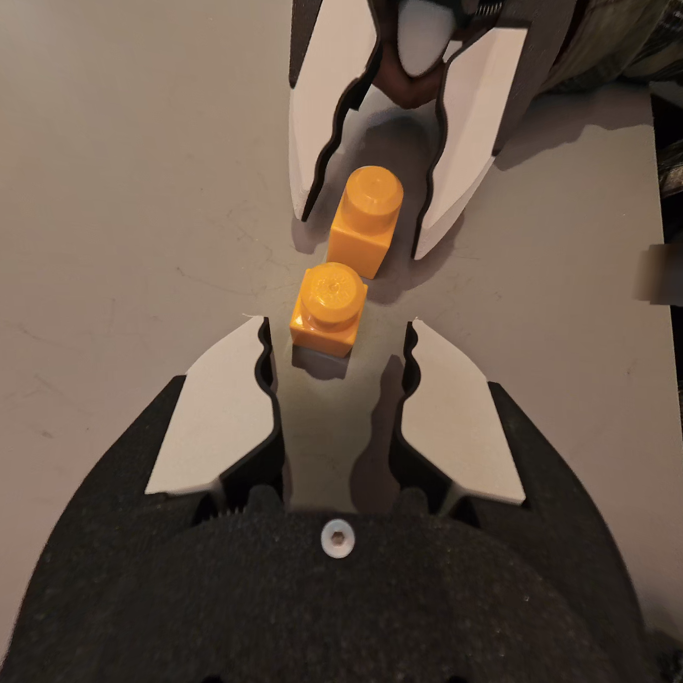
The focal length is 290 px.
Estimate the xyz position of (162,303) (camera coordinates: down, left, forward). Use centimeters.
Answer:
(-2.2, 10.2, 16.3)

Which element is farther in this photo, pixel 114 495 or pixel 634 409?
pixel 634 409

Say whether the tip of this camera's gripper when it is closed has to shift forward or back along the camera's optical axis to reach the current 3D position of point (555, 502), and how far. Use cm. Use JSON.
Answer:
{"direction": "back", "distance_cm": 8.5}

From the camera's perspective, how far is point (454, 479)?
0.206 ft

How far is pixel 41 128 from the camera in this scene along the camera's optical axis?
0.585 feet

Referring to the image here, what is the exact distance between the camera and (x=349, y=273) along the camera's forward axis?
0.385ft

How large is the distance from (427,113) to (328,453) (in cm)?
25.4

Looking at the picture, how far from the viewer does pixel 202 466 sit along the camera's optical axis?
6.4 centimetres

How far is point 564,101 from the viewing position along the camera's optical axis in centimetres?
23.9

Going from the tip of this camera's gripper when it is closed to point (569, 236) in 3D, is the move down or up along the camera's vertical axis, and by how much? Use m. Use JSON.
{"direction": "up", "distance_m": 0.066}

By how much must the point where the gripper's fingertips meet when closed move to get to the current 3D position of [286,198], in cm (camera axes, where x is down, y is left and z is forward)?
(-8.4, 3.5, 4.4)

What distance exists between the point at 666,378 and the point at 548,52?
0.677ft

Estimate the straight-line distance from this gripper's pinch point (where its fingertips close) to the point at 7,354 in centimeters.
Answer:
17.1

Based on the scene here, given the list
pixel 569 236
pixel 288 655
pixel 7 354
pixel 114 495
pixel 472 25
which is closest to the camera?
pixel 288 655

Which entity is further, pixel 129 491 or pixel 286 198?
pixel 286 198

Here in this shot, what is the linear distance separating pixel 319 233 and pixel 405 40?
9.9 centimetres

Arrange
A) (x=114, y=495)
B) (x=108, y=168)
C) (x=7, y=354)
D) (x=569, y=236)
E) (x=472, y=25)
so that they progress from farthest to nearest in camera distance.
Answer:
(x=569, y=236)
(x=108, y=168)
(x=7, y=354)
(x=472, y=25)
(x=114, y=495)

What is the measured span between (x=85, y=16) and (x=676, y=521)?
504 millimetres

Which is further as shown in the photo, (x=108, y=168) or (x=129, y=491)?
(x=108, y=168)

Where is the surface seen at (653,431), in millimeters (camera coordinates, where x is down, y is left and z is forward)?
(56, -195, 179)

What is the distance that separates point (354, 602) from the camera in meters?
0.042

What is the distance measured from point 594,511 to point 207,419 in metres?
0.089

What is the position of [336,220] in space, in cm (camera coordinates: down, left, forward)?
(-6.0, 0.2, 14.2)

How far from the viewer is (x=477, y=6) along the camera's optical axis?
4.29 inches

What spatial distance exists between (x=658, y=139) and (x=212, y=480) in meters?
0.593

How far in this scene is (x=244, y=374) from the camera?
9.0cm

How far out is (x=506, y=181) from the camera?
0.212m
